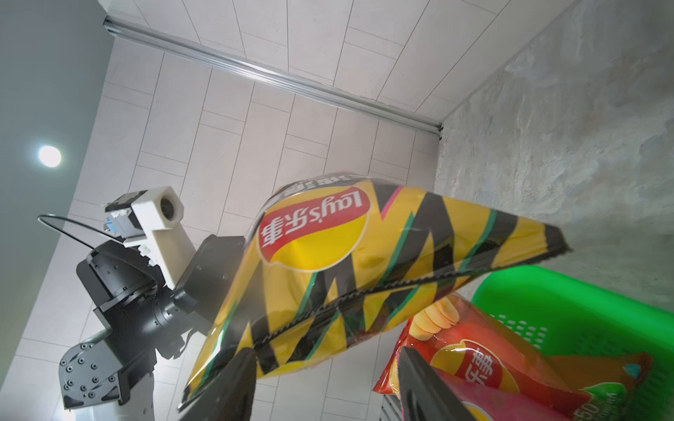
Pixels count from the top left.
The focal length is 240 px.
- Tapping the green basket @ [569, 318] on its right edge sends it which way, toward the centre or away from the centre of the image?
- Toward the centre.
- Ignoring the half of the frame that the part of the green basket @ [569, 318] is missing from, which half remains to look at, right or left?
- Right.
